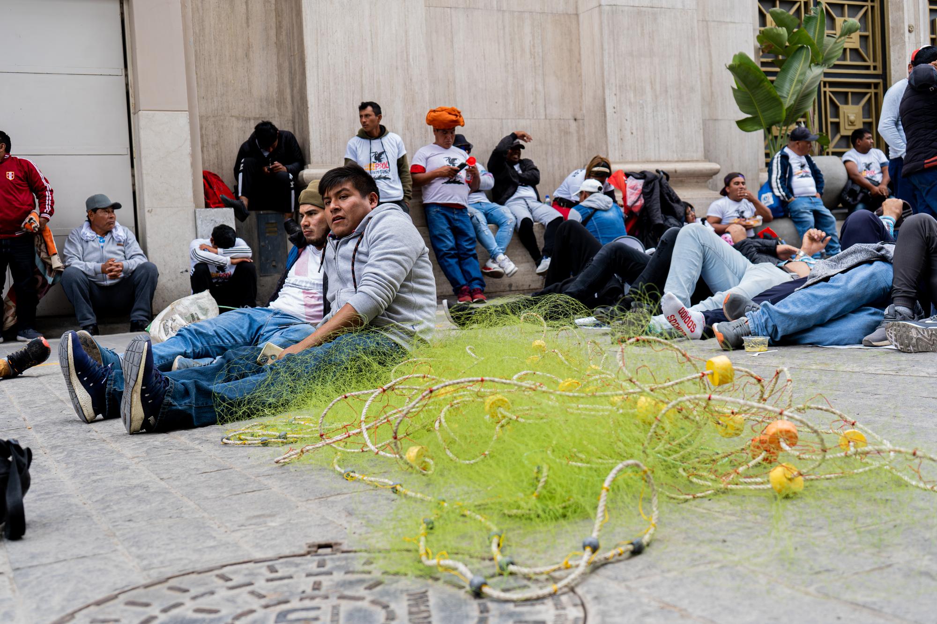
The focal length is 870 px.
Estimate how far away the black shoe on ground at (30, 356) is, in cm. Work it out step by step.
Opposite edges: (4, 376), (50, 350)
Actual size ≈ 38.3 cm
Apparent size = √((50 - 4)² + (376 - 350)²) = 53 px
Depth = focal length × actual size / apparent size = 870 × 38.3 / 53 = 628.7 cm
